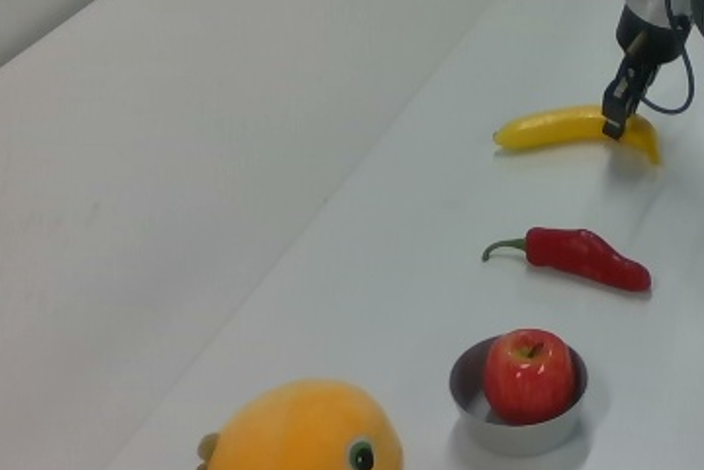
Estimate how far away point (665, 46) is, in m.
1.24
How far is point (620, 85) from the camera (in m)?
1.26
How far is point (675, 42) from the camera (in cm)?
123.6
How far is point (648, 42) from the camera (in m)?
1.24
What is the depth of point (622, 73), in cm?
127.0
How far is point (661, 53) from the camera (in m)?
1.25
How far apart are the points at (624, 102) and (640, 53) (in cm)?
5.4
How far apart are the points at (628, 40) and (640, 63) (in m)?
0.03
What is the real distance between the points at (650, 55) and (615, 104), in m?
0.07
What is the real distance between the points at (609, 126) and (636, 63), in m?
0.11
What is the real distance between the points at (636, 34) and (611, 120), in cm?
13.0
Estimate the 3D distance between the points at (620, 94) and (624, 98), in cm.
0.6
